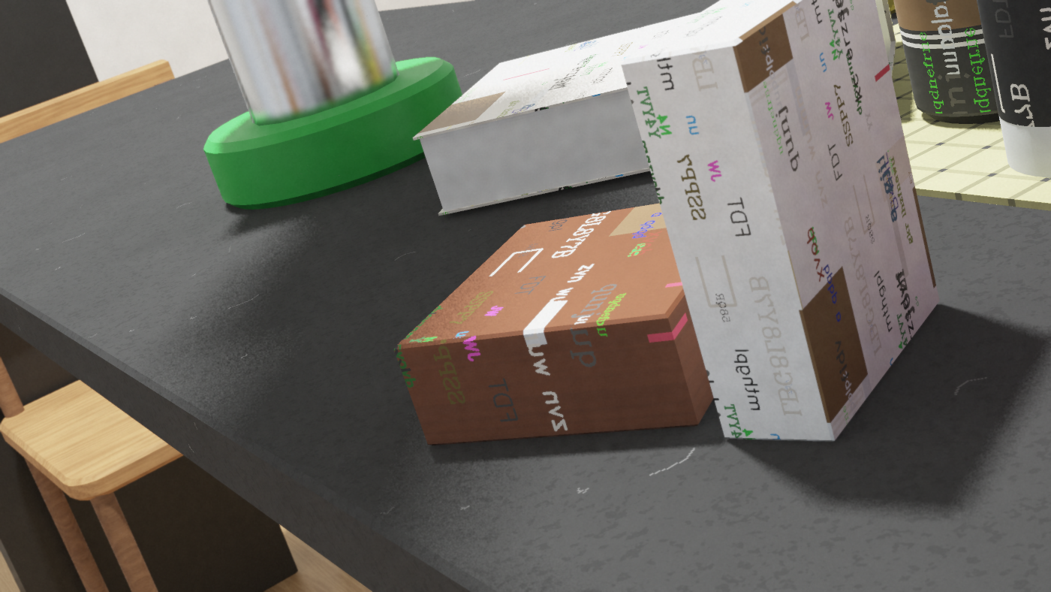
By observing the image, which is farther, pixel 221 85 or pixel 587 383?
pixel 221 85

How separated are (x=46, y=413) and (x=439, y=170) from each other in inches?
59.80

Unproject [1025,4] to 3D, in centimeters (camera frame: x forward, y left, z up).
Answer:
(36.2, -13.3, 7.7)

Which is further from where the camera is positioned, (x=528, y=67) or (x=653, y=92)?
(x=528, y=67)

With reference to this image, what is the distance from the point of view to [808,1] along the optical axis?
0.278 m

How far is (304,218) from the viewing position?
0.619 metres

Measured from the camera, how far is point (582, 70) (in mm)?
557

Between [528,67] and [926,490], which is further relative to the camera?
[528,67]

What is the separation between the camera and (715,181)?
0.883 ft

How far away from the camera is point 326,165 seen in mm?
640

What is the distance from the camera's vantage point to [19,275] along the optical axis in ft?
2.266

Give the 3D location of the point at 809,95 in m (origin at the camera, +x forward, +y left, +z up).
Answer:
(0.277, -0.058, 0.041)

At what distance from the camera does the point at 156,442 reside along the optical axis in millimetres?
1657

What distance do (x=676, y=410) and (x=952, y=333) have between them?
0.066m

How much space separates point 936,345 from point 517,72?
324mm

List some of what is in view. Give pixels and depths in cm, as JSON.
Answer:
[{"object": "box", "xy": [561, 337], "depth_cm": 31.1}]

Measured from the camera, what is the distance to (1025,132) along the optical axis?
0.380 m

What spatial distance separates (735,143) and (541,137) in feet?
0.850
